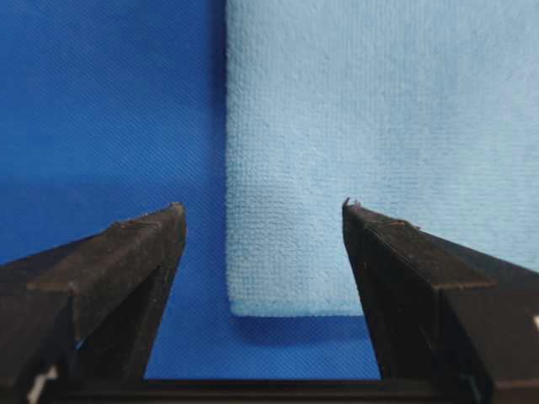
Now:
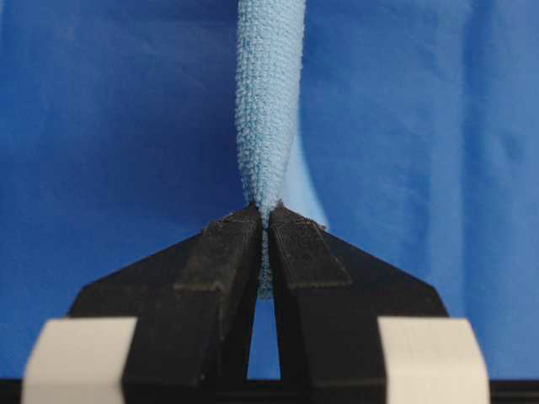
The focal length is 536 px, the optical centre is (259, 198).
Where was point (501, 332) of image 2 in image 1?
out of view
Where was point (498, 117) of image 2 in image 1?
out of view
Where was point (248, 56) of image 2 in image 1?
moved
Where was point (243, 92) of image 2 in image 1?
moved
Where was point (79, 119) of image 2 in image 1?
out of view
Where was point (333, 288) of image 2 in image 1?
on the gripper
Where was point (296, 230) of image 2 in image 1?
on the gripper
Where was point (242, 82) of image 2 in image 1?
moved
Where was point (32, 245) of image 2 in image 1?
out of view
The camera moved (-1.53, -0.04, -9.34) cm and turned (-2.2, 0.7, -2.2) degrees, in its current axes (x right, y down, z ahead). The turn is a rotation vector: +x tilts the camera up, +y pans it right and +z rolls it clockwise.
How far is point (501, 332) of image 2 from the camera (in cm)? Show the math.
In image 1: out of view, so can't triangulate
Depth by eye ≈ 27.1 cm
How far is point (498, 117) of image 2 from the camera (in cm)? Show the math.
In image 1: out of view, so can't triangulate
Depth by eye ≈ 27.9 cm
